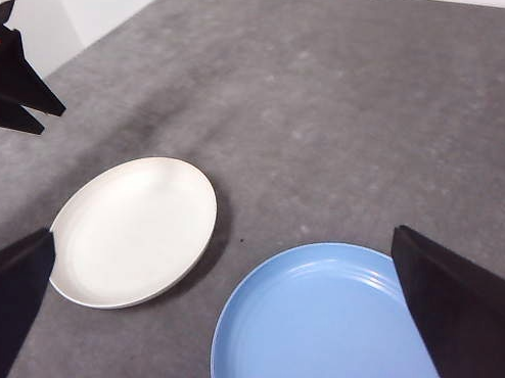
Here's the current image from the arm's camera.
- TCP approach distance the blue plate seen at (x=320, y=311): 8.7 inches
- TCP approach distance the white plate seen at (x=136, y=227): 14.0 inches
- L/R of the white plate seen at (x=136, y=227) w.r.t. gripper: left
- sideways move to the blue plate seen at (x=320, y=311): 3.4 inches to the right
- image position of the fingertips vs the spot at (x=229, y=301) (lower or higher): higher
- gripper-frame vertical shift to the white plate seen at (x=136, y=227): 8.9 inches down
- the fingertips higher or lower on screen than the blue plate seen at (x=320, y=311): higher
